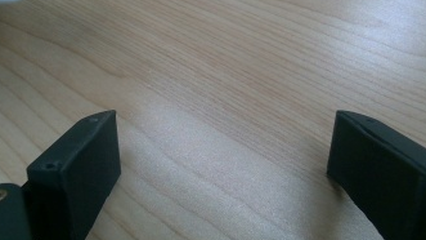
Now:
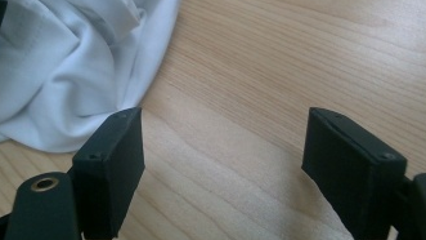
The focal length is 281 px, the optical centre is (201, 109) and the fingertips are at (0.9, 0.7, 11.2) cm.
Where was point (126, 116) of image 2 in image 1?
[97, 120]
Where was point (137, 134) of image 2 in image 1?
[110, 139]
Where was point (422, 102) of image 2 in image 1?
[421, 110]
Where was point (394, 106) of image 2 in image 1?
[392, 114]
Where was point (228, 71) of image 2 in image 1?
[213, 74]
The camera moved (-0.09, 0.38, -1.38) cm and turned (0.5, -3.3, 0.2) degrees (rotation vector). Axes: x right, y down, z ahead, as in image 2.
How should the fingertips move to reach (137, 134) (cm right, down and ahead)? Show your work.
Same point in image 1: (110, 139)
Lens distortion: small
With the camera's turn undone = (110, 139) rotated by (-0.5, 3.3, -0.2) degrees = (128, 141)
Disparity in x = 128 - 137 = -9 px, too small to triangulate
Depth ~ 8.7 cm
Right of the camera = (x - centre x) * depth / focal length = (137 - 201) * 8.7 / 281 = -2.0 cm
Down from the camera = (y - centre y) * depth / focal length = (134 - 109) * 8.7 / 281 = 0.8 cm
From the fingertips = (right, down, depth) - fingertips = (-2.0, 0.8, 8.7) - (0.9, 0.7, 11.2) = (-2.9, 0.1, -2.5) cm
Would closing now pinch that exact spot? maybe
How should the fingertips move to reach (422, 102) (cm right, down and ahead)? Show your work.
Same point in image 1: (421, 110)
Lens distortion: small
With the camera's turn undone = (421, 110) rotated by (-0.5, 3.3, -0.2) degrees = (448, 112)
Disparity in x = 448 - 422 = 26 px
Pixels from centre = 448 - 201 = 247 px
Depth = (focal length * move right - pixels from centre * move ahead) / disparity = (281 * (-0.09) - 247 * (-1.38)) / 26 = (-25.29 - (-340.86)) / 26 = 315.57 / 26 = 12.1 cm
Right of the camera = (x - centre x) * depth / focal length = (422 - 201) * 12.1 / 281 = 9.5 cm
Down from the camera = (y - centre y) * depth / focal length = (102 - 109) * 12.1 / 281 = -0.3 cm
From the fingertips = (right, down, depth) - fingertips = (9.5, -0.3, 12.1) - (0.9, 0.7, 11.2) = (8.6, -1.0, 0.9) cm
Would closing now pinch that exact spot? no
